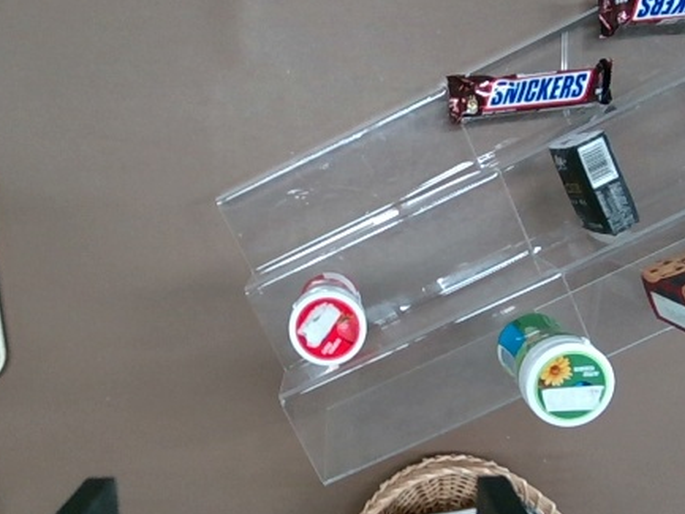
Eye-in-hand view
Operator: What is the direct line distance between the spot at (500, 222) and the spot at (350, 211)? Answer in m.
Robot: About 0.140 metres, straight-line.
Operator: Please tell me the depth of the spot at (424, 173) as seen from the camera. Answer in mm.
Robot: Its depth is about 571 millimetres.
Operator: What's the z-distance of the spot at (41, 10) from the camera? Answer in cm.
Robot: It's roughly 55.3 centimetres from the lens.
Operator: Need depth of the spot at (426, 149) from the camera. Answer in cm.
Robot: Approximately 56.7 centimetres.
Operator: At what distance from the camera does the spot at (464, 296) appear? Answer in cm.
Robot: The camera is 58.5 centimetres from the spot at (464, 296).
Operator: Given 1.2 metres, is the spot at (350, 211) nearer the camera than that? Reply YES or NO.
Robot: YES
